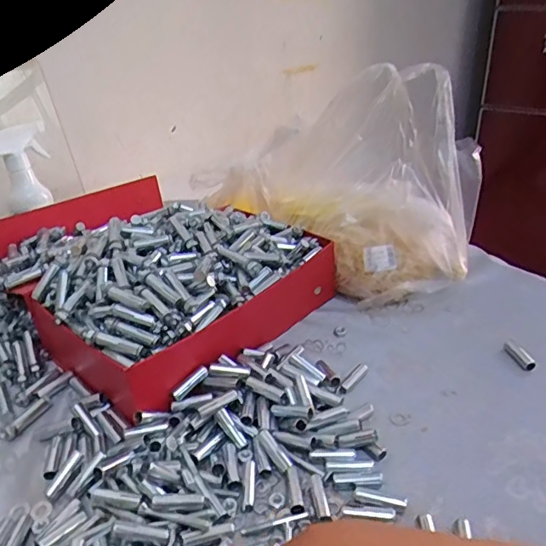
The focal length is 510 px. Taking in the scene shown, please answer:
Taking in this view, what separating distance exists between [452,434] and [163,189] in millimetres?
735

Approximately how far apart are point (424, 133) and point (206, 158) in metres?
0.542

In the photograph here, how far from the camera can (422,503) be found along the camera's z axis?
0.395 metres

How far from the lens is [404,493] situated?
0.402 metres

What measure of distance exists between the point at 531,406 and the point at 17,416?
48.5 centimetres

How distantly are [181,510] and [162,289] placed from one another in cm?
19.9

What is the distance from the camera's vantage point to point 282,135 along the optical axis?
2.196 feet

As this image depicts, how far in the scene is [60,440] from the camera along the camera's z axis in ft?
1.489

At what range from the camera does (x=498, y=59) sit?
2.162 meters

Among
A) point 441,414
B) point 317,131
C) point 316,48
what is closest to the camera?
point 441,414

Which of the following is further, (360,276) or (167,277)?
(360,276)

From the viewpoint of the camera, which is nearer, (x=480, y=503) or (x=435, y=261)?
(x=480, y=503)

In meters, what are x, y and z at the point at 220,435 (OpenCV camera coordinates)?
(-0.047, 0.144, 0.455)

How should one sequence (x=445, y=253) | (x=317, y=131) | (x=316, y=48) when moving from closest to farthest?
1. (x=445, y=253)
2. (x=317, y=131)
3. (x=316, y=48)

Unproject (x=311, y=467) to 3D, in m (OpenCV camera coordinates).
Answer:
(0.032, 0.161, 0.423)

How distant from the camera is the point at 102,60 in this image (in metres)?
0.815

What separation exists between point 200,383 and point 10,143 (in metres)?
0.438

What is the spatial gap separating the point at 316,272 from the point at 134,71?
0.514 meters

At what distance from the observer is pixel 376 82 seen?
2.042 ft

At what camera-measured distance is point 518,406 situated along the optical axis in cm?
47.9

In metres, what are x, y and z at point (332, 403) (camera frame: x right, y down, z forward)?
(0.055, 0.121, 0.473)

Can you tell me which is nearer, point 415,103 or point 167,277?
point 167,277

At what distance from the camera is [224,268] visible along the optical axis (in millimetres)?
551
